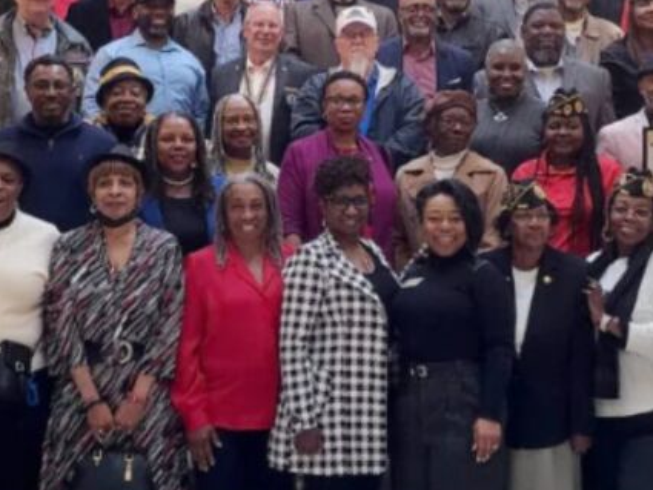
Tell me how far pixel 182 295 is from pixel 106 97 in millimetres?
1264

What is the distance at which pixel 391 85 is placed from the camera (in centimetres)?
725

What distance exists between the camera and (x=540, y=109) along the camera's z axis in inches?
267

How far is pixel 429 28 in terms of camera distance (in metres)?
7.62

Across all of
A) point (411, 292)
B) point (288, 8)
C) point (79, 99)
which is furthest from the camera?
point (288, 8)

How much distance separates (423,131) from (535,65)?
77cm

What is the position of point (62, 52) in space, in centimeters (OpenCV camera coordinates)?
(-127, -93, 727)

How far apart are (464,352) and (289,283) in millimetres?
696

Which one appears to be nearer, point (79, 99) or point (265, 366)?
point (265, 366)

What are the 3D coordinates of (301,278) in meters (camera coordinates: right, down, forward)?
(-0.09, 0.12, 5.47)

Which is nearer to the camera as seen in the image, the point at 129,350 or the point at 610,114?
the point at 129,350

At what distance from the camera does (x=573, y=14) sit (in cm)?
828

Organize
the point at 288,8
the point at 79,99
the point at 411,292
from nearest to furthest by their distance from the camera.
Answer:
the point at 411,292, the point at 79,99, the point at 288,8

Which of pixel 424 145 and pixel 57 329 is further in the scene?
pixel 424 145

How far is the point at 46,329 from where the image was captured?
560cm

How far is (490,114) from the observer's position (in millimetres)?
6799

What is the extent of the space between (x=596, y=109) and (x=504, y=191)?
136 centimetres

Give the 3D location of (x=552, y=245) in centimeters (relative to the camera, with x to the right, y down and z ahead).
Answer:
(94, 0, 612)

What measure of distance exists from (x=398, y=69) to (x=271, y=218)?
214 centimetres

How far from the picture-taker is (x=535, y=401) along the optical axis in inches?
216

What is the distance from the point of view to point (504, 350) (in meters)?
5.38

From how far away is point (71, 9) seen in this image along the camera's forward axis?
27.3 ft

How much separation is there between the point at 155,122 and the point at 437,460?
1.79 meters
